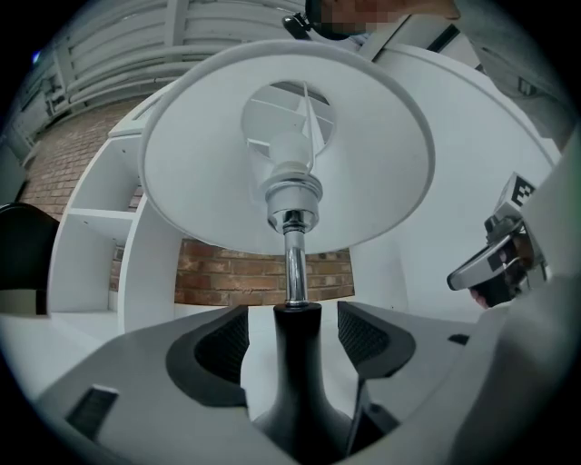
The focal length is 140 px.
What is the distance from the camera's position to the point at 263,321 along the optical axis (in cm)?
38.7

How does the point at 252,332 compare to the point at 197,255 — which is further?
the point at 197,255

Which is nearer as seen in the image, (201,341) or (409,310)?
(201,341)

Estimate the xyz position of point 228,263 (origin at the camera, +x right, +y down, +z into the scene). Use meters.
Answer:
(-0.236, 0.111, 0.478)

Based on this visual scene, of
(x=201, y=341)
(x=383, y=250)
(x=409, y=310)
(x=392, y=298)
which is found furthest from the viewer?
(x=383, y=250)

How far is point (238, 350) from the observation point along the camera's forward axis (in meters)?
0.100

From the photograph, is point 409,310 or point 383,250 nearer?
point 409,310

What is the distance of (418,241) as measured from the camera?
0.349 m

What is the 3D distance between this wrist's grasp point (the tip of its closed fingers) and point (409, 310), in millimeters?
480

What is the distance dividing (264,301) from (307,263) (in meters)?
0.239

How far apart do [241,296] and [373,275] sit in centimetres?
51.7

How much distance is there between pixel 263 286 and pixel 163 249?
1.154 feet

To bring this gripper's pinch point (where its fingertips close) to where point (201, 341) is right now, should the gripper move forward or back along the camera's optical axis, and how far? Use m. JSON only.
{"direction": "back", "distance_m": 0.048}

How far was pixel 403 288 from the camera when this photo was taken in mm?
369

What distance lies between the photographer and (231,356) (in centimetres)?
9.0

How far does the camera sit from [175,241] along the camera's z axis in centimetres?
32.5

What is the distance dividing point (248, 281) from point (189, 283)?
21.4cm

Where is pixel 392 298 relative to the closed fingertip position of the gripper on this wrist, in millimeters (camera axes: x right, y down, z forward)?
(351, 176, 288)

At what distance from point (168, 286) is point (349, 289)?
72.3 centimetres

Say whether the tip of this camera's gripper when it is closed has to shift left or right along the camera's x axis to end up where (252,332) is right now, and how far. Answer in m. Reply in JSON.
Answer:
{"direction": "left", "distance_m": 0.127}

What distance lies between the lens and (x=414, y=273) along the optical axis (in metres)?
0.344

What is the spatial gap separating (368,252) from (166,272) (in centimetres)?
69.3

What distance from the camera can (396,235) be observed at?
1.383 ft

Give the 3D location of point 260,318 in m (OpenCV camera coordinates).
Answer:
(-0.097, 0.266, 0.388)

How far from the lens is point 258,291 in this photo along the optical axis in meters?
0.482

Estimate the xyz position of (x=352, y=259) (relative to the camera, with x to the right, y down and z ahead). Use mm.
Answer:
(288, 119, 611)

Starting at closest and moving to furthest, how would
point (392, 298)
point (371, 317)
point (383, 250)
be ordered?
1. point (371, 317)
2. point (392, 298)
3. point (383, 250)
